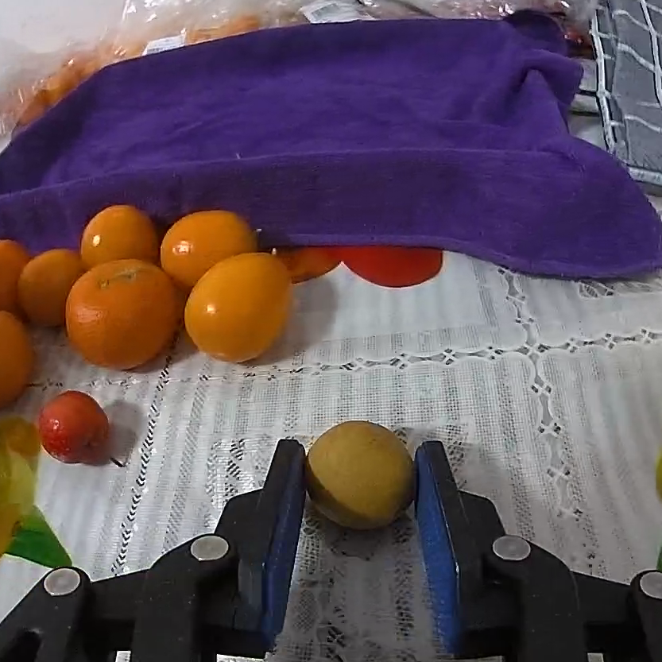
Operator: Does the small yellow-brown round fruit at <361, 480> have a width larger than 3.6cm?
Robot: Nope
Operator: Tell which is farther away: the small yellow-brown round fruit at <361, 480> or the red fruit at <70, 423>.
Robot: The red fruit is deeper.
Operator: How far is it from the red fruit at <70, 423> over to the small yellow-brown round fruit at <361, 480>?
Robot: About 91mm, straight-line.
